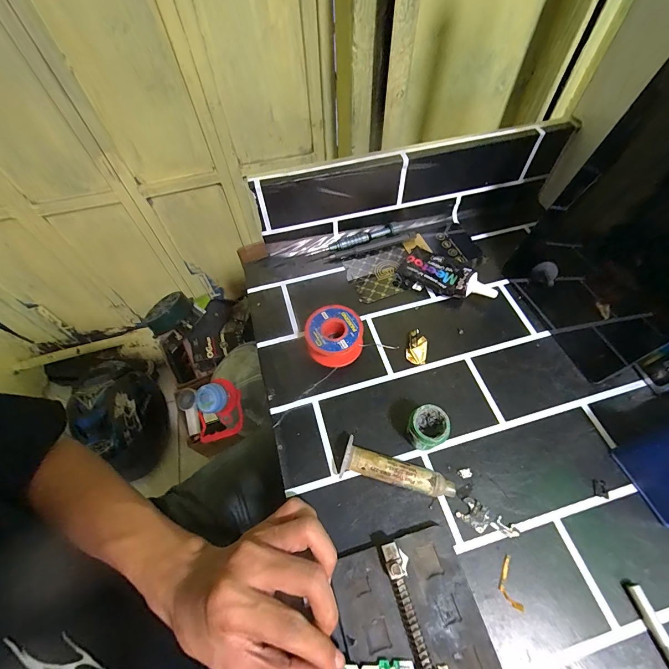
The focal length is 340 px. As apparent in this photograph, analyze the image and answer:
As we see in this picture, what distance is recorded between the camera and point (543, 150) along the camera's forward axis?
1.224 ft

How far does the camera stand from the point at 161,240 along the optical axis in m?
0.991

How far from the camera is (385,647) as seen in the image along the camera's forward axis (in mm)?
214

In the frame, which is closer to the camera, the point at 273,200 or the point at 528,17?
the point at 273,200

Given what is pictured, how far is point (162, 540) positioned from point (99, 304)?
108.7 cm

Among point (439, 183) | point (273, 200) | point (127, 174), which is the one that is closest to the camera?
point (273, 200)

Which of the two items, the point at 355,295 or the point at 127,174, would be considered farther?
the point at 127,174

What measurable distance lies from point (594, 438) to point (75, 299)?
4.347ft

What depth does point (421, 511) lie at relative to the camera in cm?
25.8

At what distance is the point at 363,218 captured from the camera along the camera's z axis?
38.8 cm

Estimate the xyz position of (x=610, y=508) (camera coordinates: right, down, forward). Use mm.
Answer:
(209, 131, 254)

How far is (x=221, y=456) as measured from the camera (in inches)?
21.35

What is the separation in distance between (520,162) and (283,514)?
0.428 metres

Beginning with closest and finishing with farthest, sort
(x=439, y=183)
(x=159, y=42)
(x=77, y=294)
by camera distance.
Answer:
(x=439, y=183) < (x=159, y=42) < (x=77, y=294)

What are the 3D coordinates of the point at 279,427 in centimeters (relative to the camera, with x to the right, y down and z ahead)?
(-4.8, 8.1, 29.4)

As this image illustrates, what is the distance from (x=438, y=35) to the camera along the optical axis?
609 millimetres

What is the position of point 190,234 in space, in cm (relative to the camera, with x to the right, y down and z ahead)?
(-43.0, -29.8, 100.3)

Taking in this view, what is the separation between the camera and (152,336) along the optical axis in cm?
112.1

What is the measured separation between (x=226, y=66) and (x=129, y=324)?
34.24 inches

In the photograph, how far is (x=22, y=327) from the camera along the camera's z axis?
3.531 feet

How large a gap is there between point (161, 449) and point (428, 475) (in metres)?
1.002

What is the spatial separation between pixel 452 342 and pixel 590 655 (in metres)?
0.233

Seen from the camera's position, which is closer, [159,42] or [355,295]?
[355,295]
